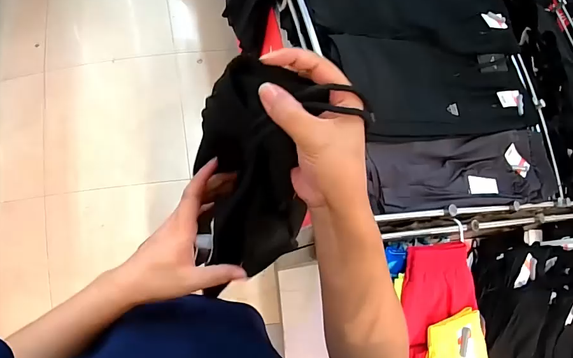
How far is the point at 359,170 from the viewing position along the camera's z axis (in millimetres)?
310

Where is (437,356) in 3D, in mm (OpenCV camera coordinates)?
(317, 315, 673)

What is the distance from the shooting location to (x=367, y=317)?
0.36 metres

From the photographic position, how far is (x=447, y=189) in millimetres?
875

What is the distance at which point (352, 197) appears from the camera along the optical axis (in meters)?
0.31

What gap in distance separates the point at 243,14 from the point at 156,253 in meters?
0.93

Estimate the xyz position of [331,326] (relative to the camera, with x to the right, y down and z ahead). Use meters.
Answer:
(0.052, 0.146, 0.383)

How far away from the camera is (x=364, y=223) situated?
1.069 ft

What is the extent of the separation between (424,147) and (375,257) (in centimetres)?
64.0

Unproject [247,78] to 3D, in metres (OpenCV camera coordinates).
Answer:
(-0.026, -0.076, 0.290)

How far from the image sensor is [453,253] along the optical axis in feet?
2.34

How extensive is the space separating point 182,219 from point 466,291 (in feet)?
2.12

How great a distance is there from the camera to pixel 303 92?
0.28m

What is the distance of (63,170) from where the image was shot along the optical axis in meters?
1.33

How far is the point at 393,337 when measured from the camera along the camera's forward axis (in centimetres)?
37.1
